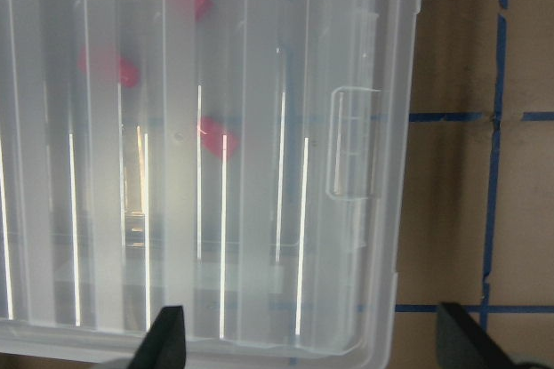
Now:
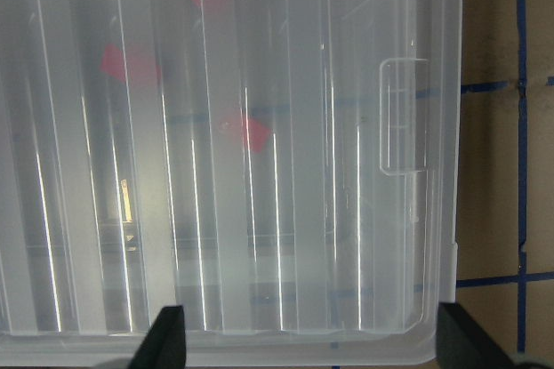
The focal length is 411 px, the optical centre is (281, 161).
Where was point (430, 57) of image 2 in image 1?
[383, 89]
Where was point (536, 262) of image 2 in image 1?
[500, 295]
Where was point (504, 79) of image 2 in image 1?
[479, 111]
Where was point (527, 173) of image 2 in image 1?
[495, 206]
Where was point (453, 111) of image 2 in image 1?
[403, 143]
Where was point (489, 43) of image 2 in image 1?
[467, 73]
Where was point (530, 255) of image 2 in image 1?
[494, 287]
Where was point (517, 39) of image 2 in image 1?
[496, 72]
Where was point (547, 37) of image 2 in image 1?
[526, 73]
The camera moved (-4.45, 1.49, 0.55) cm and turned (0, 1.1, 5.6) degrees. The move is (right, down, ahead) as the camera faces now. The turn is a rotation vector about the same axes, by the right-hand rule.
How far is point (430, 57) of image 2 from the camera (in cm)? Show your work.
In image 1: (383, 89)
Lens distortion: small
Corrected for the turn = (383, 89) rotated by (0, -1.1, -5.6) degrees = (367, 80)
Disparity in x = 367 - 430 = -63 px
Pixels from centre = 367 - 281 = 86 px
Depth = (focal length * move right - pixels from centre * move ahead) / disparity = (411 * (-4.45) - 86 * 0.55) / (-63) = (-1828.95 - 47.3) / (-63) = -1876.25 / (-63) = 29.8 cm
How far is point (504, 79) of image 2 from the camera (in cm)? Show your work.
In image 1: (479, 111)
Lens distortion: small
Corrected for the turn = (479, 111) rotated by (0, -1.1, -5.6) degrees = (464, 93)
Disparity in x = 464 - 504 = -40 px
Pixels from centre = 464 - 281 = 183 px
Depth = (focal length * move right - pixels from centre * move ahead) / disparity = (411 * (-4.45) - 183 * 0.55) / (-40) = (-1828.95 - 100.65) / (-40) = -1929.6 / (-40) = 48.2 cm
